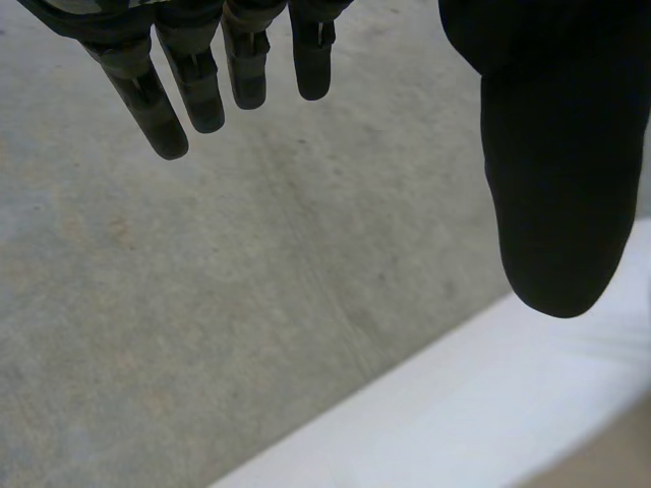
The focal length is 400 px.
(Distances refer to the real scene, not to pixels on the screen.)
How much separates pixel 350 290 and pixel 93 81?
1.729 ft

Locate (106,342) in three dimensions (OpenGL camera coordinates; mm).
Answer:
(-324, -140, -583)

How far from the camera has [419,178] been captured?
750mm

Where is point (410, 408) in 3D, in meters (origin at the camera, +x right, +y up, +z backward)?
(0.113, -0.218, -0.538)

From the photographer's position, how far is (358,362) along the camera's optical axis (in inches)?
26.89

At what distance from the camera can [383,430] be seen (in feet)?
1.688

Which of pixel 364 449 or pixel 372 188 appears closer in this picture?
pixel 364 449

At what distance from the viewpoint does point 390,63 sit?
29.79 inches

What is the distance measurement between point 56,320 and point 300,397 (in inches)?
15.02

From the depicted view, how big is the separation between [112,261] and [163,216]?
0.100 m

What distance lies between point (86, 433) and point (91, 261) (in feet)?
0.808

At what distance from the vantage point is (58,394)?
0.560 meters

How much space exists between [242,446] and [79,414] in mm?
239

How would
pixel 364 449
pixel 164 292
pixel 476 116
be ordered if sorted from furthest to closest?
1. pixel 476 116
2. pixel 164 292
3. pixel 364 449

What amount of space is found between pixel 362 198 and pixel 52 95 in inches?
20.15

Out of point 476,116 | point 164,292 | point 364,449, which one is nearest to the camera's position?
point 364,449

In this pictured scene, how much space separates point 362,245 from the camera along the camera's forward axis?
2.315ft

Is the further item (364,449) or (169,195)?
(169,195)

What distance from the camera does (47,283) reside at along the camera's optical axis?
0.570 metres

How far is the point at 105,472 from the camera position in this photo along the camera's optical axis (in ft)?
1.859

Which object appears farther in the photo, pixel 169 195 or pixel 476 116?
pixel 476 116

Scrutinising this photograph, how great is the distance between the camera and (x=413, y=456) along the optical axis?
1.418 ft

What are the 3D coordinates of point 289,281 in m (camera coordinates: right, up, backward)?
(-0.062, -0.056, -0.665)
